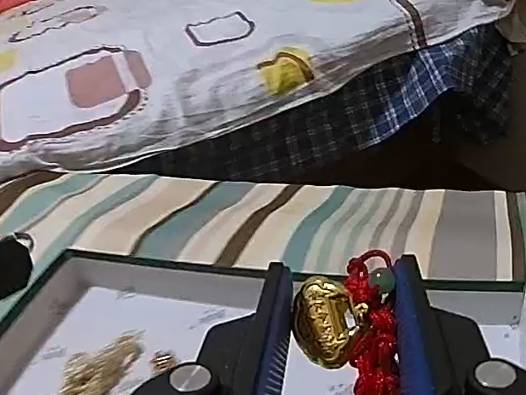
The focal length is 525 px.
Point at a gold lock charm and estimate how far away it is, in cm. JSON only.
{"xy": [323, 321], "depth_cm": 11.5}
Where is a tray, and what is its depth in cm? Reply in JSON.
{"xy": [151, 269], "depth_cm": 33.9}
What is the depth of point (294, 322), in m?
0.12
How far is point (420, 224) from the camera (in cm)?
38.8
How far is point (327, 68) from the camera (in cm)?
78.0
